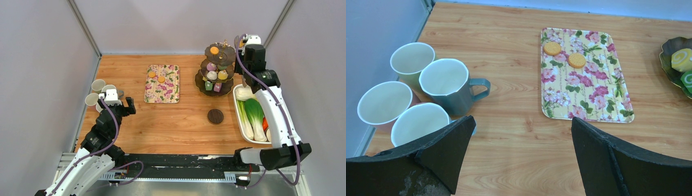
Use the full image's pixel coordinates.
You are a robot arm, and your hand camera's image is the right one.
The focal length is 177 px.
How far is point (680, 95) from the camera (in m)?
0.453
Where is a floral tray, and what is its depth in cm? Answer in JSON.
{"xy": [590, 94], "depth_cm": 43.4}
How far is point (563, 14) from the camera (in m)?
0.592
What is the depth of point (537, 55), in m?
0.494
